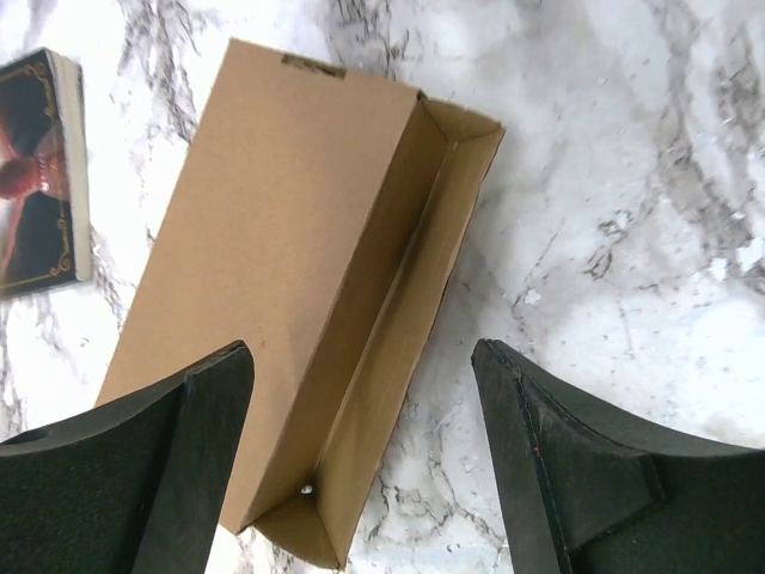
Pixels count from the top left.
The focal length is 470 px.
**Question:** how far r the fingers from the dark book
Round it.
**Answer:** 28 centimeters.

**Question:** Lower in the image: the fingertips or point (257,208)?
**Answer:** The fingertips.

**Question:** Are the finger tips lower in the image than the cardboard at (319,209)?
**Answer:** Yes.

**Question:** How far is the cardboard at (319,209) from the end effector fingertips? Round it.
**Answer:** 6 centimeters.

